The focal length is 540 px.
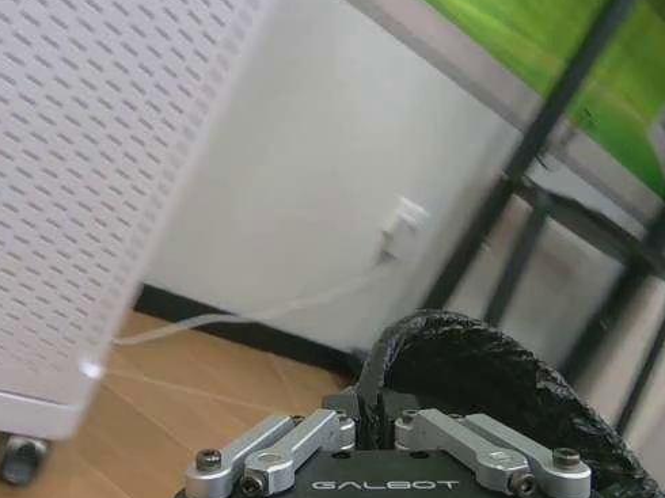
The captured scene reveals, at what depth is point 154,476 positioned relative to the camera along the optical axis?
0.65m

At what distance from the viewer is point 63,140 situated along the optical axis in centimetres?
44.5

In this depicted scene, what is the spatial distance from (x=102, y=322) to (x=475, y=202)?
3.077 feet

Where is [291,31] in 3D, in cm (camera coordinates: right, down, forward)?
(-7.3, -38.1, 96.4)

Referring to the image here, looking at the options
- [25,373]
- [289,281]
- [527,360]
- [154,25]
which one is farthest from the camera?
[289,281]

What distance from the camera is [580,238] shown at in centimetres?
141.0

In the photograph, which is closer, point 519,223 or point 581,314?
point 519,223

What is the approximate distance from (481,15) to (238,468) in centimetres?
112.5

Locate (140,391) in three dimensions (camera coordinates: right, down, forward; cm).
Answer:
(-29.2, 21.7, 80.2)

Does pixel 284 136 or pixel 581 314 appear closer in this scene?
pixel 284 136

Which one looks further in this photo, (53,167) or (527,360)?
(53,167)

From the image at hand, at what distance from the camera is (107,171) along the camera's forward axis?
0.47m

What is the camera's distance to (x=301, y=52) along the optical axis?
0.98 metres

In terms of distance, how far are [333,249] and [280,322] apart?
197mm

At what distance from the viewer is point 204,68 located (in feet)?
1.53

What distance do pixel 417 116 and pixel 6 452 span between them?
2.979ft

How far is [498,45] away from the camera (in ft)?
3.69

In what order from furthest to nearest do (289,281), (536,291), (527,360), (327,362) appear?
(536,291), (327,362), (289,281), (527,360)

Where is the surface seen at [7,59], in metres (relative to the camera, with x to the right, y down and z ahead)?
(-0.245, -0.143, 0.413)

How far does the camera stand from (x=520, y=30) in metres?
1.13

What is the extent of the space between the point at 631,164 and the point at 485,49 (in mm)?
574

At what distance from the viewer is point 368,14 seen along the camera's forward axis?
39.50 inches

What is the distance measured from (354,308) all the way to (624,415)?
0.69 metres
